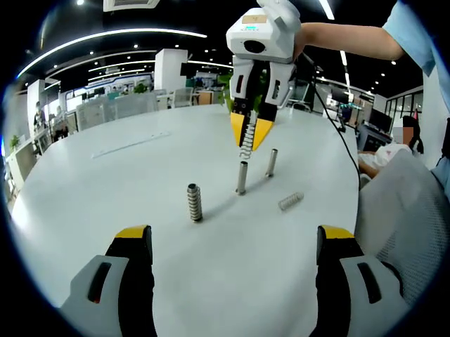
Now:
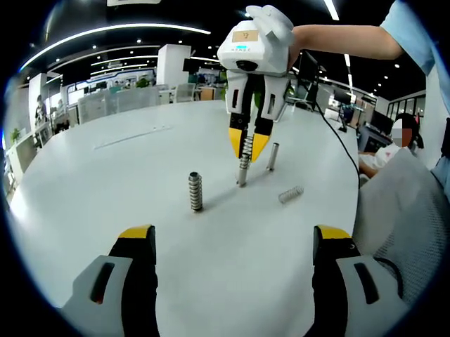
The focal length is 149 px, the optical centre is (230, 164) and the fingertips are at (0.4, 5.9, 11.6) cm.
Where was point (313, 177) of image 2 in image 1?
[313, 181]
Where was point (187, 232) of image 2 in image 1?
[187, 242]
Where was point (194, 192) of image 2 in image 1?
[193, 203]
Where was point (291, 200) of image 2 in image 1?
[291, 207]
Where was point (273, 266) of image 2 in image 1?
[274, 272]
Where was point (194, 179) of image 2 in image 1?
[192, 191]
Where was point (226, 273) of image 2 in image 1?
[226, 280]
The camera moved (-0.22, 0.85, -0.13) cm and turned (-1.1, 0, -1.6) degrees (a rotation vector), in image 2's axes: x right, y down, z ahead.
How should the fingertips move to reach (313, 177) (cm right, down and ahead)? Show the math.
Match in image 1: (313, 181)
Lens distortion: too large to triangulate
Depth ≈ 29.1 cm
Right of the camera ≈ 18.4 cm
Down from the camera ≈ 3.0 cm
From the fingertips = (right, down, depth) - fingertips = (18.4, 3.0, 29.1) - (0.4, 5.9, 11.6) = (18.0, -2.9, 17.5) cm
Between the fingers? no
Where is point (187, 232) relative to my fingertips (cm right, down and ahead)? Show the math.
Match in image 1: (187, 242)
Lens distortion: too large to triangulate
Depth ≈ 16.1 cm
Right of the camera ≈ -5.2 cm
Down from the camera ≈ 8.3 cm
From the fingertips = (right, down, depth) - fingertips = (-5.2, 8.3, 16.1) - (0.4, 5.9, 11.6) = (-5.6, 2.4, 4.5) cm
Between the fingers? no
